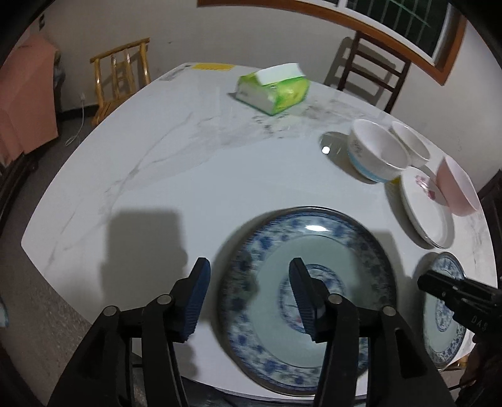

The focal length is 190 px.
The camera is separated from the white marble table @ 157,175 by 0.236 metres.
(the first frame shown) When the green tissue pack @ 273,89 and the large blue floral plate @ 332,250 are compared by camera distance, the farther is the green tissue pack.
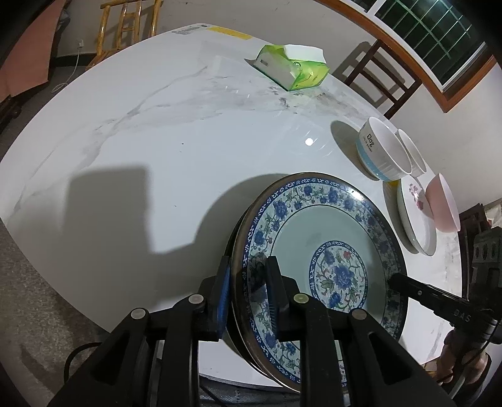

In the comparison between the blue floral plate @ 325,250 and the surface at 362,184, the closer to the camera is the blue floral plate @ 325,250.
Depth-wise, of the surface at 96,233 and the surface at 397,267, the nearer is the surface at 96,233.
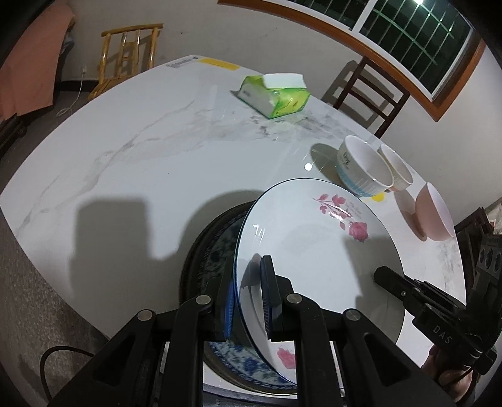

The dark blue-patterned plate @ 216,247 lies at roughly 0.164 metres from the camera.
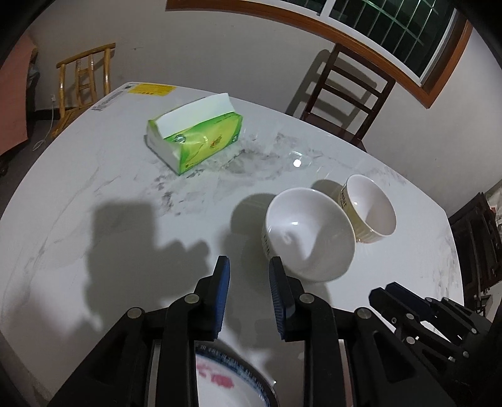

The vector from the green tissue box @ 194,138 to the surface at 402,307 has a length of 0.296 metres.
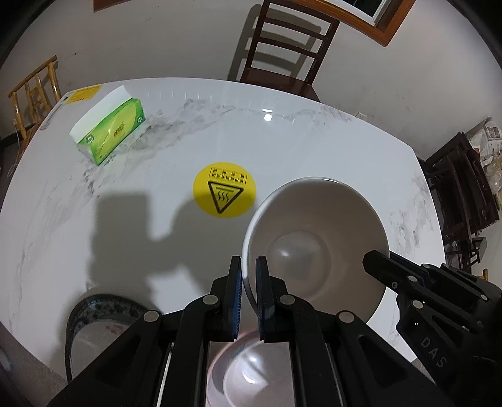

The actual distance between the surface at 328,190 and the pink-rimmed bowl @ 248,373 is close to 0.253 metres.
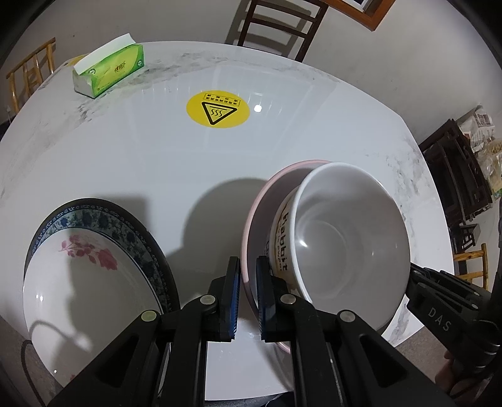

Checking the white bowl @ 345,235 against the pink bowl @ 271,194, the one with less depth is the pink bowl.
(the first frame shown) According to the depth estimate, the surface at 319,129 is 0.326 metres from the camera.
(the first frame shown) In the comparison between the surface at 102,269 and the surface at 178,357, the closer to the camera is the surface at 178,357.
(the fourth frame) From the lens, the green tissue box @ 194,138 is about 0.245 metres away.
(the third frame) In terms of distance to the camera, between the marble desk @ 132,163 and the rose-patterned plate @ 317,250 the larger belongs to the marble desk.
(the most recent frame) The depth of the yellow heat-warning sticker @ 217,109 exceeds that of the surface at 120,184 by 0.077 metres.
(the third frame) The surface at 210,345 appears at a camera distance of 0.120 metres.
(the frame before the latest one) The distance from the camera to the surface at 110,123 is 0.238 metres.
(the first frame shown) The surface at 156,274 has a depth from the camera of 0.174 metres.
